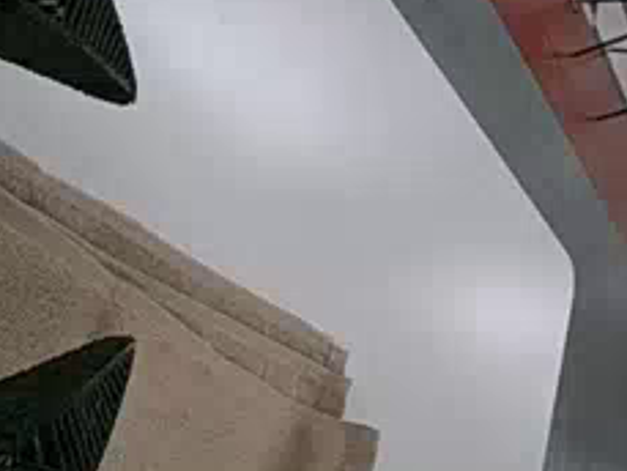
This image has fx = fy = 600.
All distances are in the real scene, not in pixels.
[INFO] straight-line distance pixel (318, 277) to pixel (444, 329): 0.163 m
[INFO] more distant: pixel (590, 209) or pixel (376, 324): pixel (590, 209)
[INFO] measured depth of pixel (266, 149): 0.361 m
